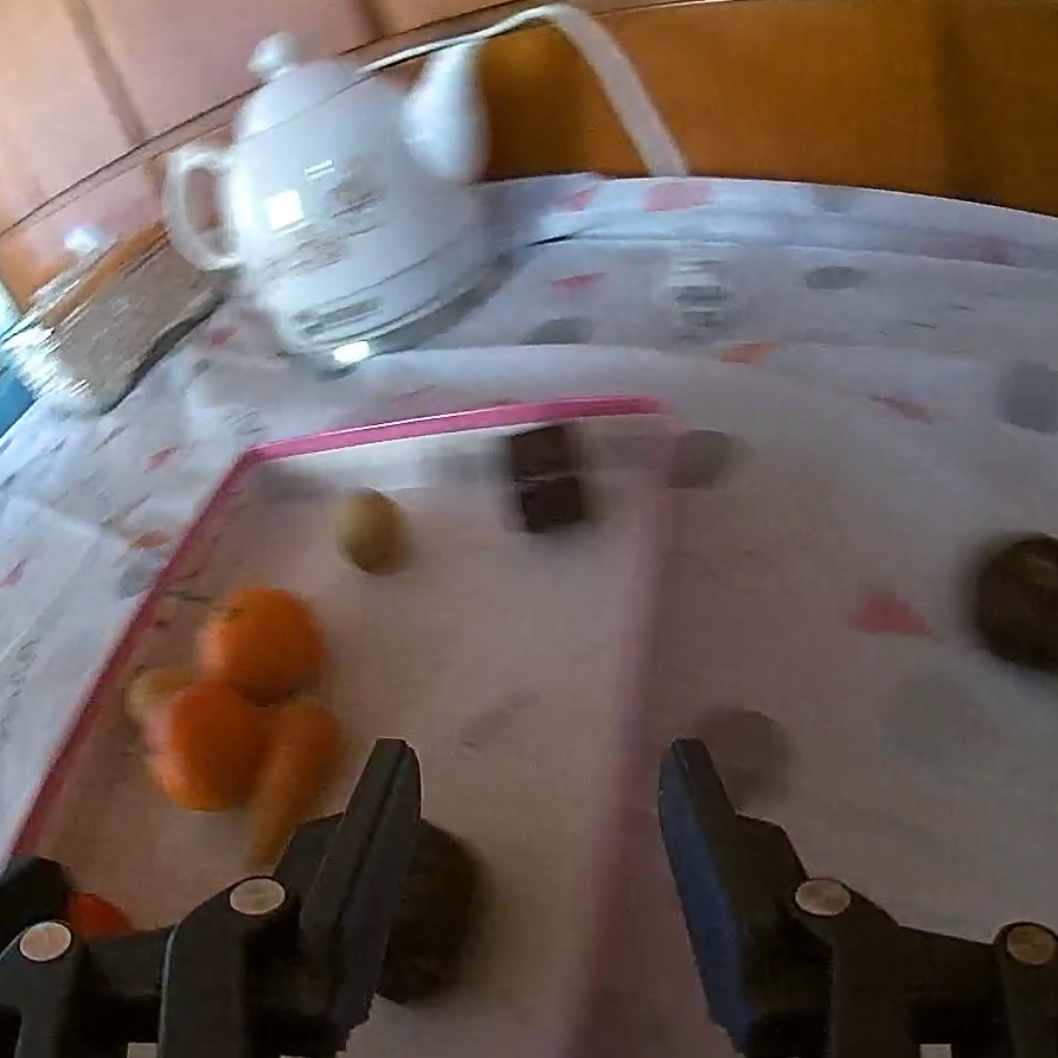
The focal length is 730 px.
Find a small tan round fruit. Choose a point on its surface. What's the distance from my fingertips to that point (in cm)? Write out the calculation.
Where the fingertips would meet: at (541, 763), depth ≈ 12.9 cm
Small tan round fruit: at (372, 530), depth ≈ 25.6 cm
Forward = object depth - fingertip depth = 25.6 - 12.9 = 12.7 cm
Right of the fingertips ≈ -5.9 cm
Down from the fingertips ≈ -4.8 cm
Straight-line distance = √(forward² + right² + down²) = √(12.7² + (-5.9)² + (-4.8)²) = 14.8 cm
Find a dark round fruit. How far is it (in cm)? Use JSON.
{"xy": [1037, 594], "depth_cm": 16.3}
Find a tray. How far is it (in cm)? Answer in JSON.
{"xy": [497, 653], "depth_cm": 21.9}
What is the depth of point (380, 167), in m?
0.330
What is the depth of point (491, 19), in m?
0.372
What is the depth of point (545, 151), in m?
0.429
